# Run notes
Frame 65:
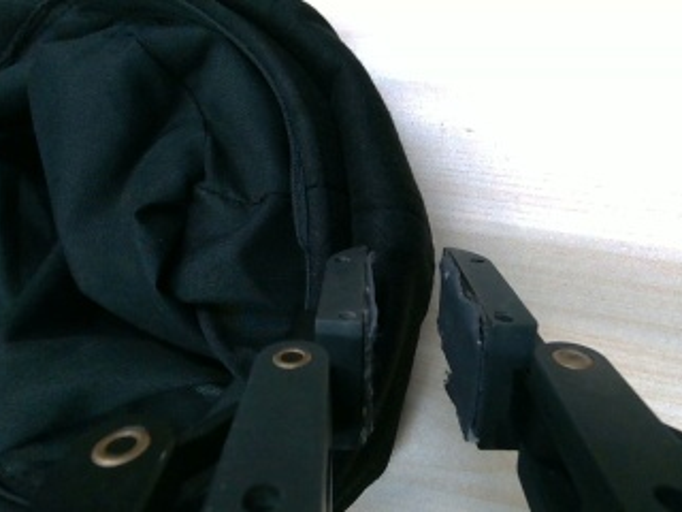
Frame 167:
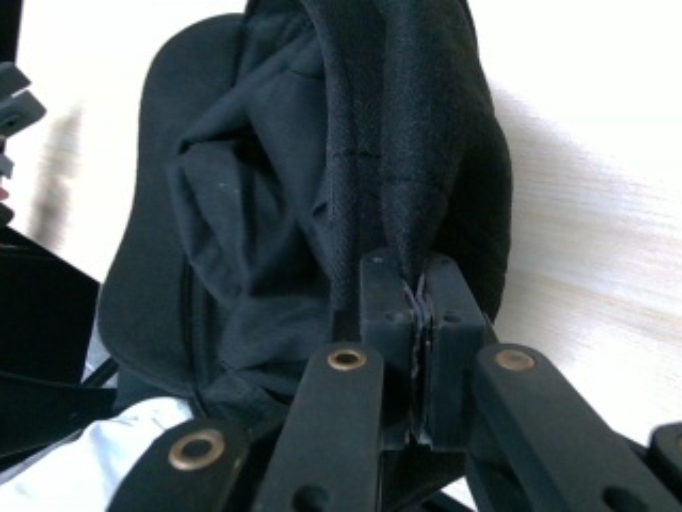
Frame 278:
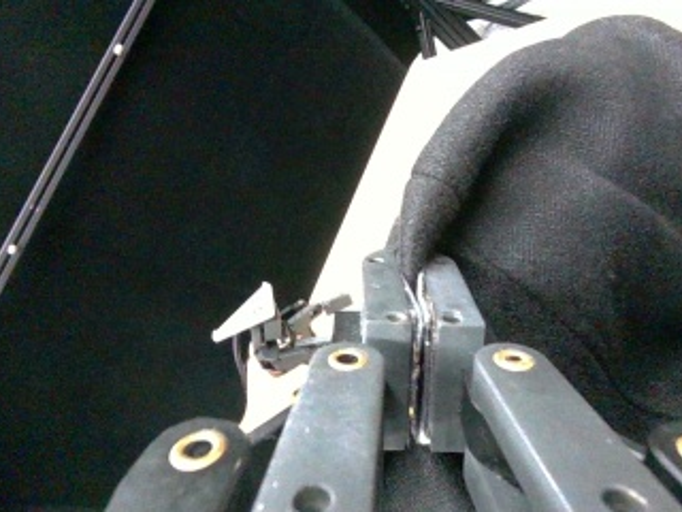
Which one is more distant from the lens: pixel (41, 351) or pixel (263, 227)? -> Between pixel (41, 351) and pixel (263, 227), the more distant from the lens is pixel (263, 227).
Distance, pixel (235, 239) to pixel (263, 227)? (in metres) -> distance from pixel (235, 239) to pixel (263, 227) is roughly 0.096 m
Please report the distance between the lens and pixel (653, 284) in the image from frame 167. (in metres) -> The camera's distance to pixel (653, 284) in the image from frame 167 comes out to 0.165 m.
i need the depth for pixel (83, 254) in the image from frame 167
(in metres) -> The camera's distance to pixel (83, 254) in the image from frame 167 comes out to 0.449 m.
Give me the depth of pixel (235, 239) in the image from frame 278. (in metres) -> The camera is separated from pixel (235, 239) in the image from frame 278 by 1.424 m.
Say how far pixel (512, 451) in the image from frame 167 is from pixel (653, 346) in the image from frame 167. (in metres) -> Between pixel (512, 451) in the image from frame 167 and pixel (653, 346) in the image from frame 167, the distance is 0.142 m.
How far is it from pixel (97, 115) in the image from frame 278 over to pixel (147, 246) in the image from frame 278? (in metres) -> Measured point to point, pixel (97, 115) in the image from frame 278 and pixel (147, 246) in the image from frame 278 are 0.352 m apart.
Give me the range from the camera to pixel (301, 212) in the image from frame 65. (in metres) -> Looking through the camera, pixel (301, 212) in the image from frame 65 is about 0.119 m away.
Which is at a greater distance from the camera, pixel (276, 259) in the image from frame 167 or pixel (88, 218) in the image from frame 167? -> Of pixel (276, 259) in the image from frame 167 and pixel (88, 218) in the image from frame 167, the camera is farther from pixel (88, 218) in the image from frame 167.
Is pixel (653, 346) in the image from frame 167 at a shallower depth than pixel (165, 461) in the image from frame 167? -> No.
